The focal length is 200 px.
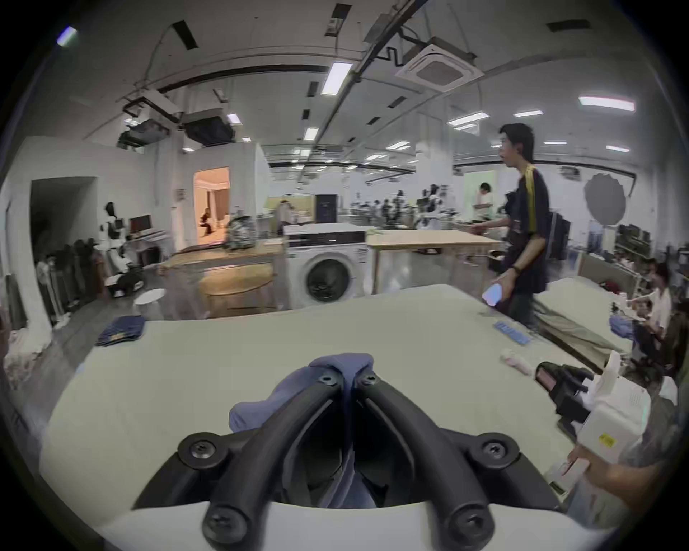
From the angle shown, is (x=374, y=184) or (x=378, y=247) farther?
(x=374, y=184)

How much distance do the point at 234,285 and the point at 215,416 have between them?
1.327 m

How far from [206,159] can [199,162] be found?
0.799ft

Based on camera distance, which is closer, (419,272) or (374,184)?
(419,272)

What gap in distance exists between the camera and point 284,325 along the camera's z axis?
0.820 meters

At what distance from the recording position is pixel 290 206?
520.2 centimetres

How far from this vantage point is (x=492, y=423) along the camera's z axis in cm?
34.5

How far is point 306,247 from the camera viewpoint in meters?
1.374

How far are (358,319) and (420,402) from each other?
0.463 metres

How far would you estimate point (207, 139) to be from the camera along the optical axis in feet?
12.646

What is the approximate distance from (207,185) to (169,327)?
6.253 metres

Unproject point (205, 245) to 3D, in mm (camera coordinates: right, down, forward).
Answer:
(-1278, -276, 1577)

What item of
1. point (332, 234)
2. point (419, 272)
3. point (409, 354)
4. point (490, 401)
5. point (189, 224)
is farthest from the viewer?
point (189, 224)

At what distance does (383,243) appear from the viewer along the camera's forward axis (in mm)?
1543

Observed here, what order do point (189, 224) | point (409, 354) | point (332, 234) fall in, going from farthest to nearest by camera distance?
point (189, 224) → point (332, 234) → point (409, 354)

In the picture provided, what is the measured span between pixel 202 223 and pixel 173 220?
113.6 cm

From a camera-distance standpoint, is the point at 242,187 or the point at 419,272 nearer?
the point at 419,272

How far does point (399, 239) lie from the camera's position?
1779mm

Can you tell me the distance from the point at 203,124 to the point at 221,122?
1.546 ft

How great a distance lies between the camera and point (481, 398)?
430 millimetres

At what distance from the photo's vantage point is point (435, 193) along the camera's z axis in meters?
3.991

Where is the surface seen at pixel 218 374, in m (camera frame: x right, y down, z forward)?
(-0.399, 0.312, 0.518)

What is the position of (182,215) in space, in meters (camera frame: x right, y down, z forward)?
(-4.831, -1.817, 4.653)
